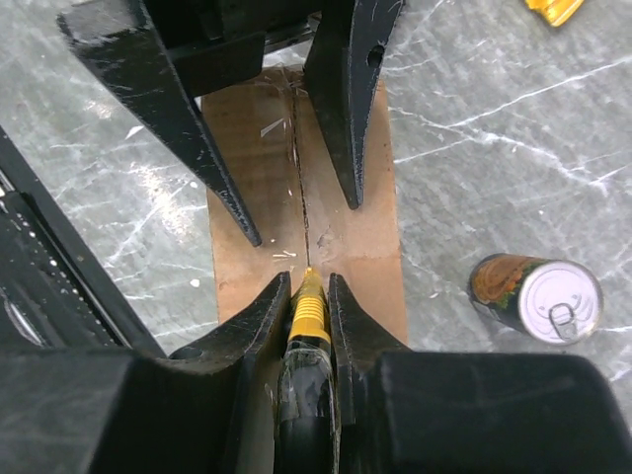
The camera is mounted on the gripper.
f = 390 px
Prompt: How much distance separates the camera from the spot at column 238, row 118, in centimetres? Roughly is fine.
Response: 20 centimetres

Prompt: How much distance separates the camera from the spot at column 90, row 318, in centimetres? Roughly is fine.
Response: 42 centimetres

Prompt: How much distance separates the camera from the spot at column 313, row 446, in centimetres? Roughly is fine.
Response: 7 centimetres

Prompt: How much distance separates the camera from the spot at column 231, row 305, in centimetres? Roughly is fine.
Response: 21 centimetres

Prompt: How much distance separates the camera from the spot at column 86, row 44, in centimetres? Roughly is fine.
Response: 9 centimetres

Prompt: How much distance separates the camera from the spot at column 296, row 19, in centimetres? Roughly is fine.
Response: 16 centimetres

